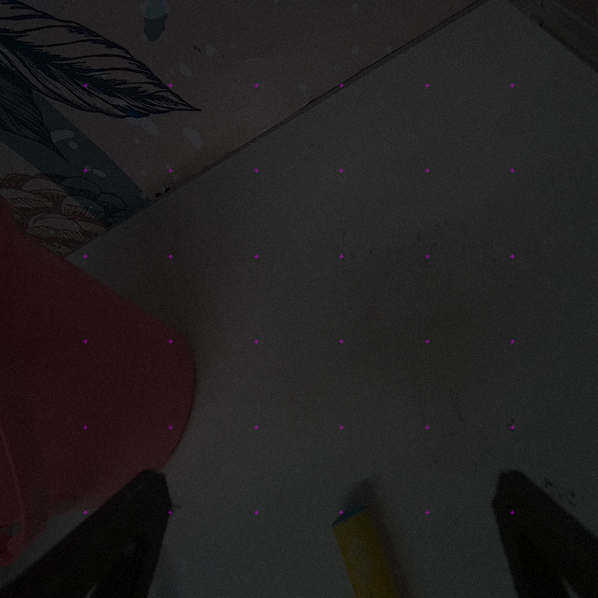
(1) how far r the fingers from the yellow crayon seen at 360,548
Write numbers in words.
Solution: One hundred thirty-eight millimetres
